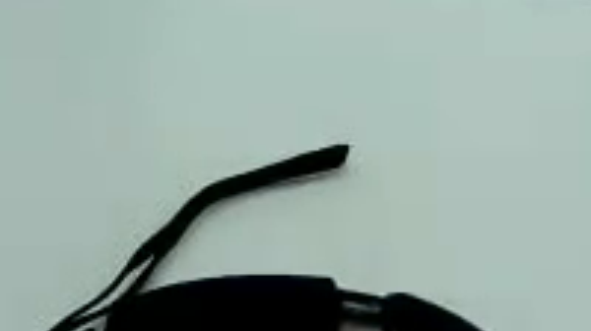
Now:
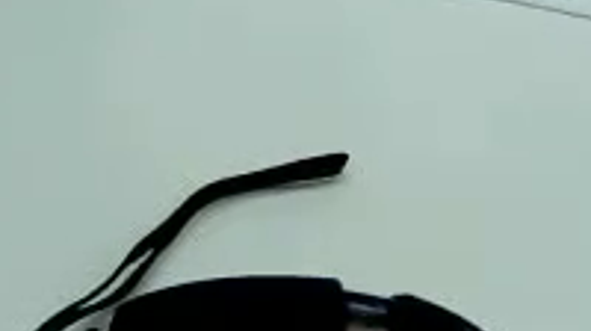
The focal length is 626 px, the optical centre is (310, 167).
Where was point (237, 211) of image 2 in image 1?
[239, 210]
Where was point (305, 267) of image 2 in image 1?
[301, 265]
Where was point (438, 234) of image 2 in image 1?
[448, 221]
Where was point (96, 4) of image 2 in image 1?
[106, 20]
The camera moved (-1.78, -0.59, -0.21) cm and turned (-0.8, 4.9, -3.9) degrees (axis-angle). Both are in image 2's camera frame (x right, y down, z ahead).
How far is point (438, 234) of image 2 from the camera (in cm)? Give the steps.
In image 1: (448, 221)
Lens distortion: small
Corrected for the turn = (448, 221) rotated by (0.8, -4.9, 3.9) degrees = (389, 219)
Disparity in x = 389 - 438 = -49 px
Pixels from centre = 389 - 310 = 79 px
Depth = (focal length * move right - pixels from centre * move ahead) / disparity = (626 * (-1.78) - 79 * (-0.21)) / (-49) = (-1114.28 - (-16.59)) / (-49) = -1097.69 / (-49) = 22.4 cm
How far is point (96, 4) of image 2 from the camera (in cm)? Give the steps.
In image 1: (106, 20)
Lens distortion: too large to triangulate
Depth by eye ~ 32.1 cm
